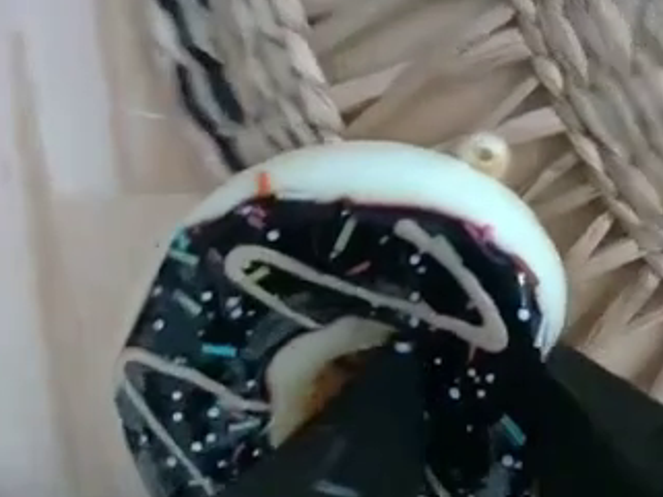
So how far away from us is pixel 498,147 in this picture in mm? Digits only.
105
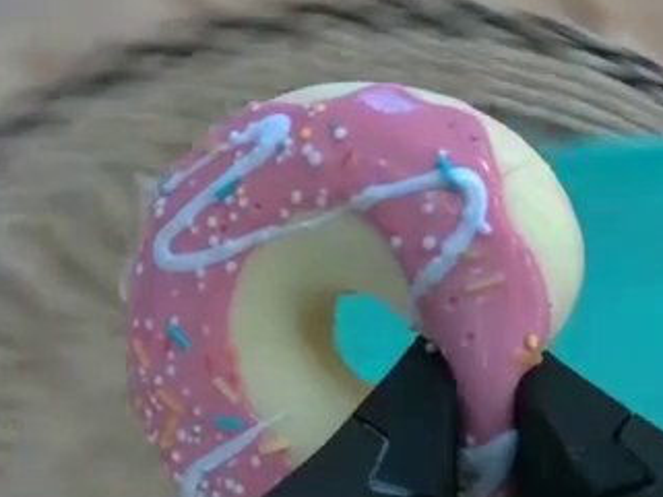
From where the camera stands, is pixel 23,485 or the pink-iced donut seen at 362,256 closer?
pink-iced donut seen at 362,256
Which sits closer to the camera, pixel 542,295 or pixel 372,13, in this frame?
pixel 542,295
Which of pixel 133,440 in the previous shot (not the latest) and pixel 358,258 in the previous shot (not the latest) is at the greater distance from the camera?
pixel 133,440 in the previous shot (not the latest)
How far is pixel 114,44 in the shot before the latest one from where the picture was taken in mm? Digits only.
131
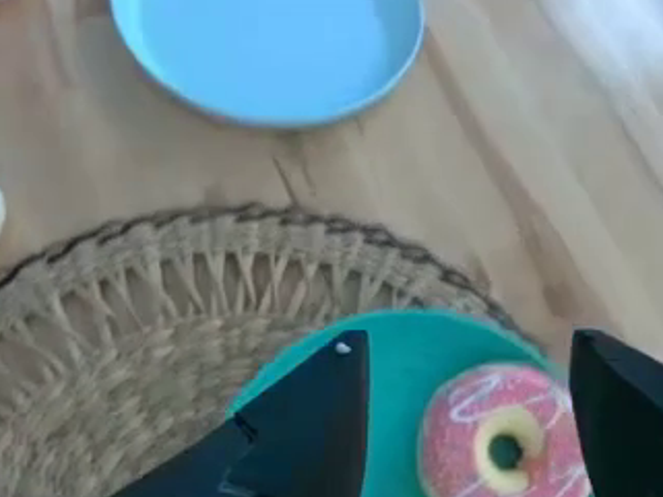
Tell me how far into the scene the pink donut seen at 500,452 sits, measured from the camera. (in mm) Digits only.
299
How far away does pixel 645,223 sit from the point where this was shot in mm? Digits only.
397
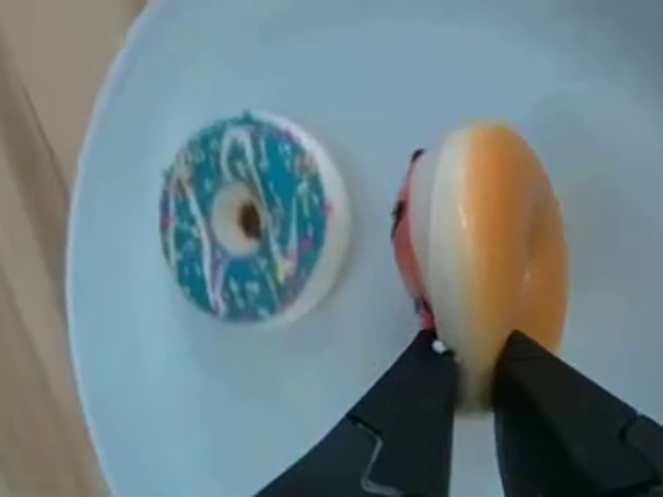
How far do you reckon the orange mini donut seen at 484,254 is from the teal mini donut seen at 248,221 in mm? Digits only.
73
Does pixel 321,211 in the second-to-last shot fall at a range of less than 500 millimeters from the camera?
yep
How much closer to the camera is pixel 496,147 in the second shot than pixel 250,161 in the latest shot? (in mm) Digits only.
60
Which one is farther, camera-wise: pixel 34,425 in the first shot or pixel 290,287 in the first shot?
pixel 34,425 in the first shot
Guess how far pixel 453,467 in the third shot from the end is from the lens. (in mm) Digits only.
73
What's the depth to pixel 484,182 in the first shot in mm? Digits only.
90
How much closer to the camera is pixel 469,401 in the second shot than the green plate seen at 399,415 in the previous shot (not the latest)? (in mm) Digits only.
235
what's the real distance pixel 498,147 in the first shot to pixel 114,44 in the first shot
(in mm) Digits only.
75
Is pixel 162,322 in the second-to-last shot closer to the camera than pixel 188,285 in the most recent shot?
nope
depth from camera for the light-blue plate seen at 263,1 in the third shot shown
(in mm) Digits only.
429
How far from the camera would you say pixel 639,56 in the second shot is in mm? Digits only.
184
